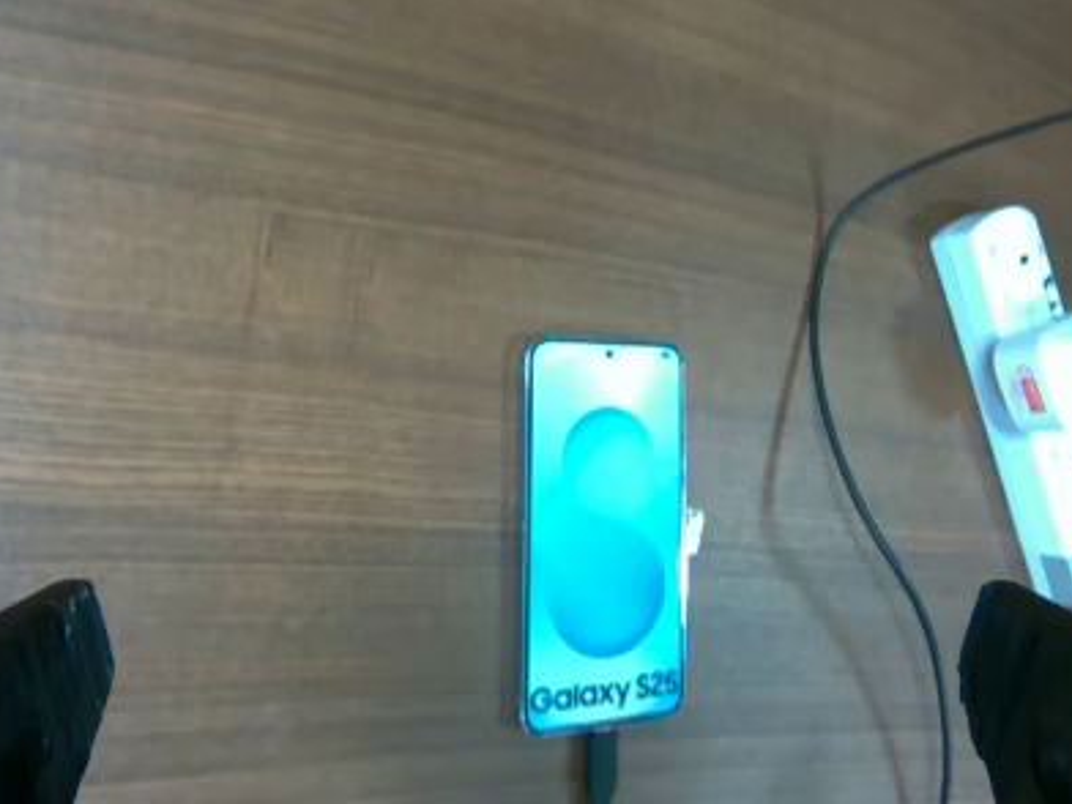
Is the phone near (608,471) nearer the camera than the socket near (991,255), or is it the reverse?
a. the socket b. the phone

b

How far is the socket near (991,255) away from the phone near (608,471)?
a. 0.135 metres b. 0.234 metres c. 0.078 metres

b

